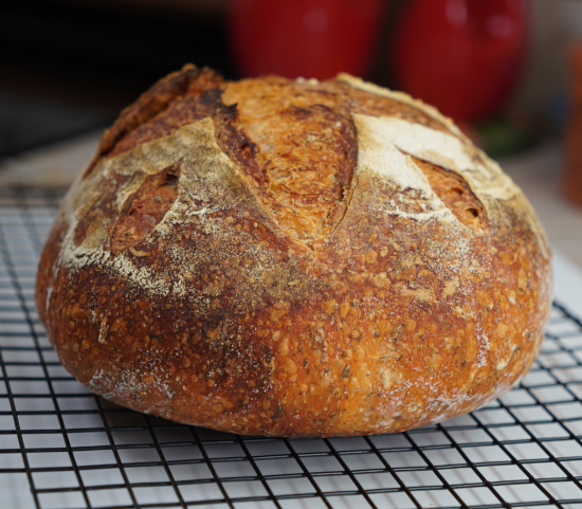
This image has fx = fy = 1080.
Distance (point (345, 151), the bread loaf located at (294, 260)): 67 millimetres.
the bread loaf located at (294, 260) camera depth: 449 millimetres.
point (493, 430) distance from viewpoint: 503 millimetres.
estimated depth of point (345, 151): 488 millimetres.
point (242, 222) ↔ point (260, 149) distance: 49 millimetres.
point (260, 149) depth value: 491 millimetres.
